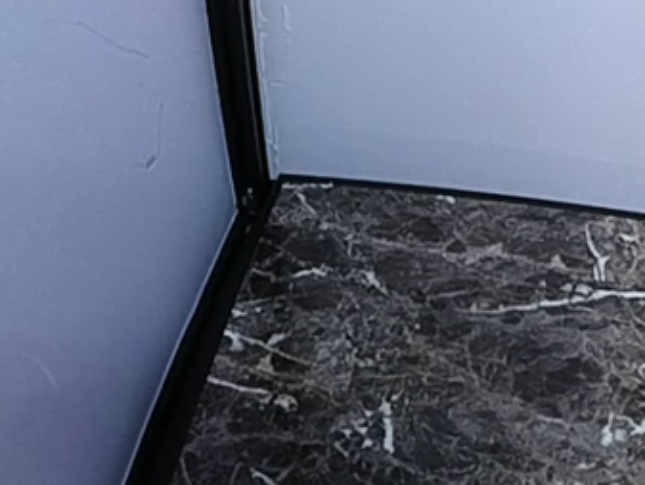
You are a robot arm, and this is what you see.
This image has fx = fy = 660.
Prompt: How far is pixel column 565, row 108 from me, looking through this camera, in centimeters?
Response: Pixel column 565, row 108 appears at a camera distance of 53.6 cm.

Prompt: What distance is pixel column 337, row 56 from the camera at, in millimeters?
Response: The depth of pixel column 337, row 56 is 558 mm.

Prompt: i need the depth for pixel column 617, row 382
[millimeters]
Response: Pixel column 617, row 382 is at a depth of 426 mm.

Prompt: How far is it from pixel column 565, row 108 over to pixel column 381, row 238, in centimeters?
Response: The distance separating pixel column 565, row 108 and pixel column 381, row 238 is roughly 19.7 cm.

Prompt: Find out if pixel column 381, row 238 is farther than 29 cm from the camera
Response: yes

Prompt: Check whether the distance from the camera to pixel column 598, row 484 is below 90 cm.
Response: yes

